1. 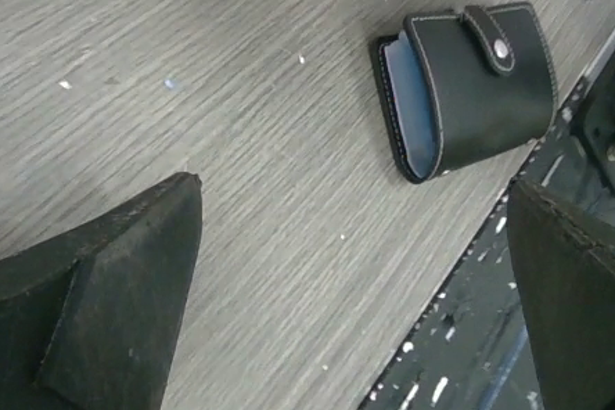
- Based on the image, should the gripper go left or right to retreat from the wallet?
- left
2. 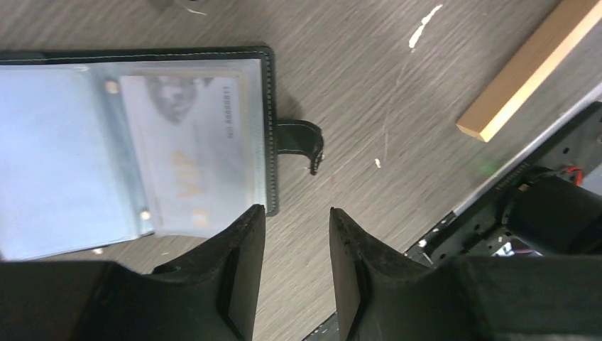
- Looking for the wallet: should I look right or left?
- left
